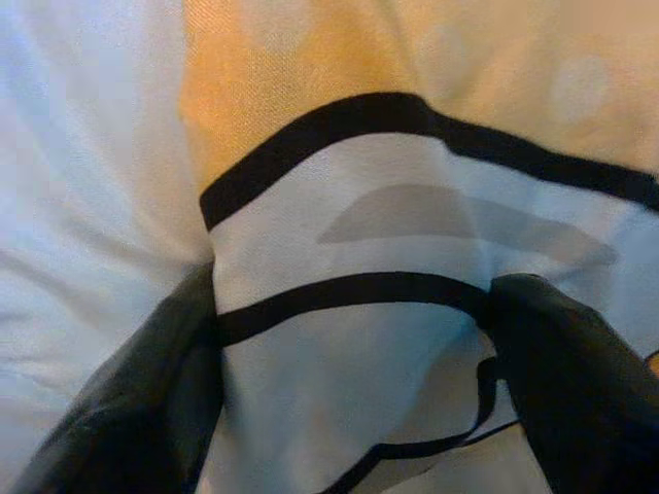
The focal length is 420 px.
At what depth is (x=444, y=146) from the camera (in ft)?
0.260

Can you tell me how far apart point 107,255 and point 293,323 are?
0.049 metres

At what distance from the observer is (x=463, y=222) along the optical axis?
0.084 meters

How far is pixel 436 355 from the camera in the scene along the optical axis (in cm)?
9.3

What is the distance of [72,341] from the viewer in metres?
0.106

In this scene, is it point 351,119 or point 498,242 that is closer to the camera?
point 351,119

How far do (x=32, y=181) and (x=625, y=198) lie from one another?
12.9 cm

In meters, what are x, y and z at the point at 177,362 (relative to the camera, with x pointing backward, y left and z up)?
(-0.066, 0.024, -0.018)

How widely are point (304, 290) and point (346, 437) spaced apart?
0.037m

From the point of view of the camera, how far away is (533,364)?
79 millimetres

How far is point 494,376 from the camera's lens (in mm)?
100

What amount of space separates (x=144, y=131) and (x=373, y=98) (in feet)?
0.143

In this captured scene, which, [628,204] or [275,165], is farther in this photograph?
[628,204]

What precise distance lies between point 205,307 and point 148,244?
0.092ft

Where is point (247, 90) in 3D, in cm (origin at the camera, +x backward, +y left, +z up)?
(-7.0, 1.4, 2.7)

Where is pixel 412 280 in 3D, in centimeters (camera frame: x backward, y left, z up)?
(-8.3, -1.6, -0.6)

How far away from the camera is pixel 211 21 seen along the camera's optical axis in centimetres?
6.8

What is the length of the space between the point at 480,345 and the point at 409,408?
0.071 feet

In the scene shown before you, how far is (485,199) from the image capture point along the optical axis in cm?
8.8

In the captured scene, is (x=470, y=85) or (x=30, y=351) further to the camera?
(x=30, y=351)

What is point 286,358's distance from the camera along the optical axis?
0.082 metres
